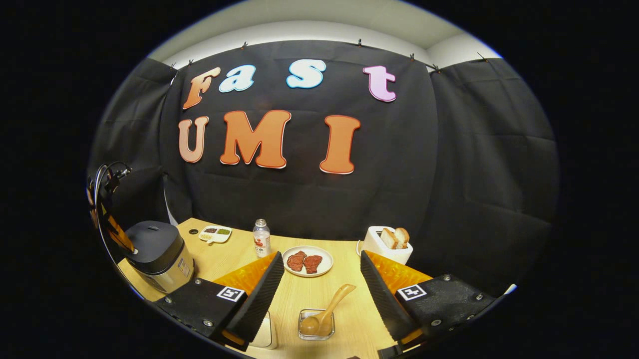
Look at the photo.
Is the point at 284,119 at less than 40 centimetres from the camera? no
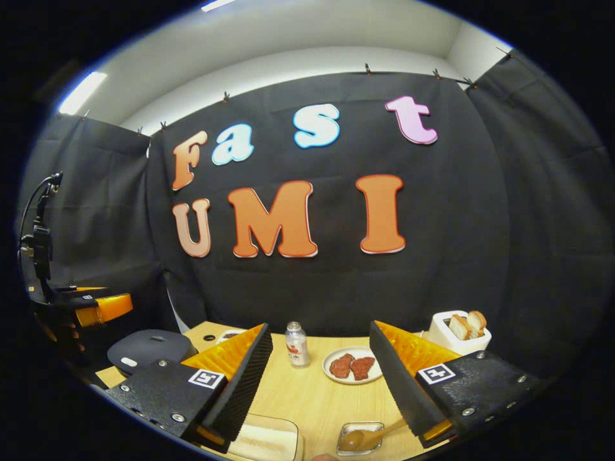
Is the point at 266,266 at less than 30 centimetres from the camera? no
